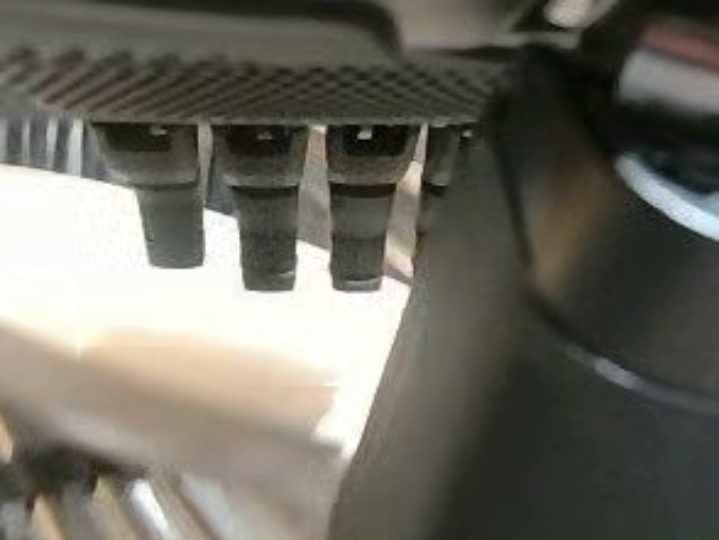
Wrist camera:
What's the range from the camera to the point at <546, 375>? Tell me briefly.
The distance between the lens and the point at <546, 375> is 5.6cm.
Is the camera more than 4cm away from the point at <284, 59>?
yes
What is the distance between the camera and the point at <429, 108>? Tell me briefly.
The z-distance from the camera to the point at <429, 108> is 7.4cm.
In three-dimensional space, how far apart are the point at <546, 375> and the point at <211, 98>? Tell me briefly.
Taking depth into account, the point at <546, 375> and the point at <211, 98> are 4.2cm apart.
